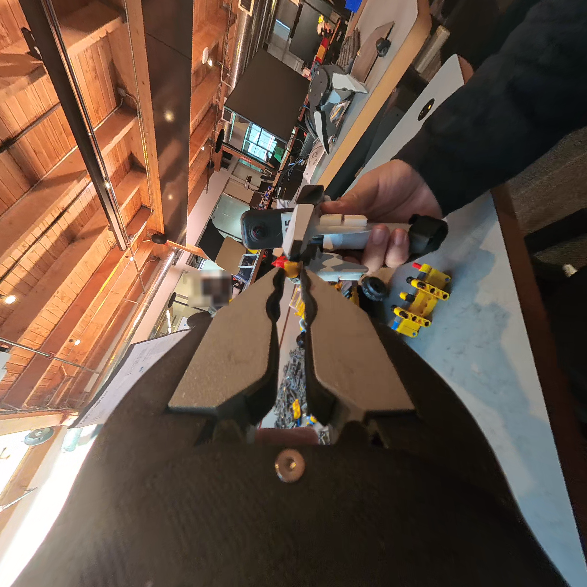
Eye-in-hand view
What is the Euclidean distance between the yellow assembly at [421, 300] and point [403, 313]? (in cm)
2.5 cm
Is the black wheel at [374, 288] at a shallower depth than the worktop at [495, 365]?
No
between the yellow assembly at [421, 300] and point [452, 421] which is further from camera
The yellow assembly at [421, 300]
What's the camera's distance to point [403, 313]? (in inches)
9.6 in
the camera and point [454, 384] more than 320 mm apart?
No
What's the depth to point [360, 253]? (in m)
0.236 m
